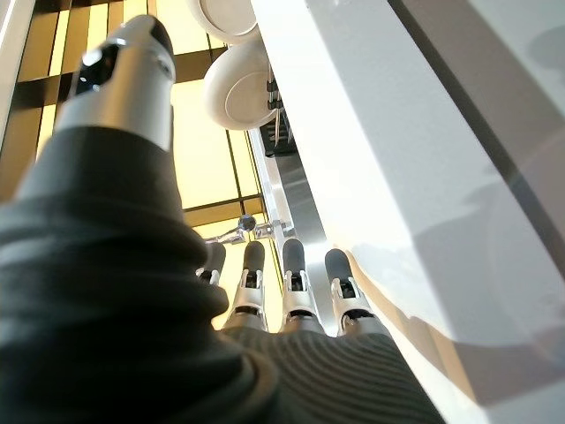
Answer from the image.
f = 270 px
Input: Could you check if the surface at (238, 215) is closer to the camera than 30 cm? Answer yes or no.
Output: no
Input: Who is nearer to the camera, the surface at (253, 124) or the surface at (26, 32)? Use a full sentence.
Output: Weighing the surface at (253, 124) against the surface at (26, 32) for camera distance, the nearer is the surface at (253, 124).
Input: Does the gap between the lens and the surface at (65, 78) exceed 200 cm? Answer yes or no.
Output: no
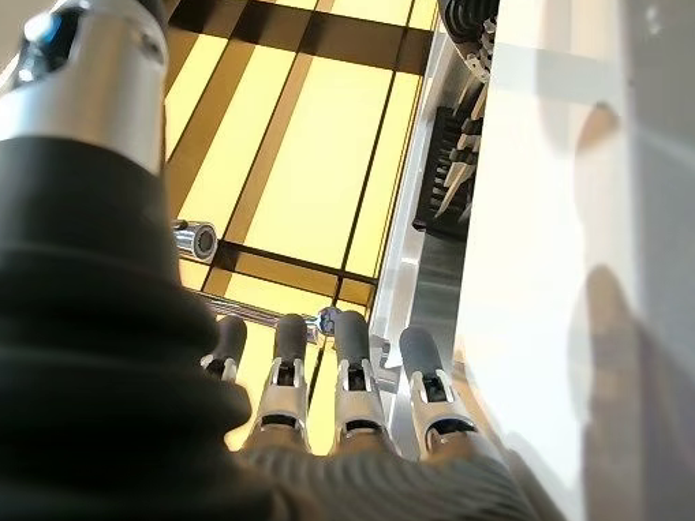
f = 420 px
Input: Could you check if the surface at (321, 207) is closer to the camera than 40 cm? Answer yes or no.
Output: no
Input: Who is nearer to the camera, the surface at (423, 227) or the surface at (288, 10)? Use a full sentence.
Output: Weighing the surface at (423, 227) against the surface at (288, 10) for camera distance, the nearer is the surface at (423, 227).
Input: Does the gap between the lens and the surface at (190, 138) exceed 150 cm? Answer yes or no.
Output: no
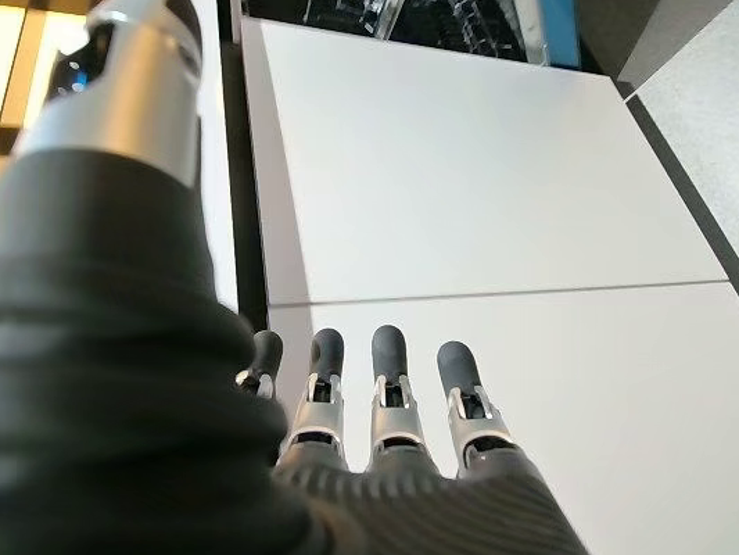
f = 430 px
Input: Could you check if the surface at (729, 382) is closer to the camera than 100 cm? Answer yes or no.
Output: yes
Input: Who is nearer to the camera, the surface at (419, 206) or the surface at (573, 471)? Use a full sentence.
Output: Weighing the surface at (419, 206) against the surface at (573, 471) for camera distance, the nearer is the surface at (573, 471).
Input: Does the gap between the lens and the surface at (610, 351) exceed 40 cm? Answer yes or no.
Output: yes
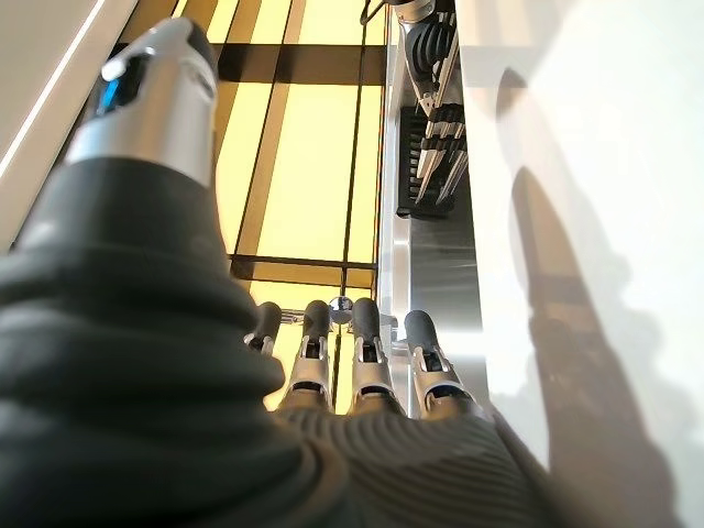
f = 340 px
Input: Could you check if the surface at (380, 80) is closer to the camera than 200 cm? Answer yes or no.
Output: yes
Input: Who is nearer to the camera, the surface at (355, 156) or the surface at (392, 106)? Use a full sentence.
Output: Weighing the surface at (355, 156) against the surface at (392, 106) for camera distance, the nearer is the surface at (392, 106).
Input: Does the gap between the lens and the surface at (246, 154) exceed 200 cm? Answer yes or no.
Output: no
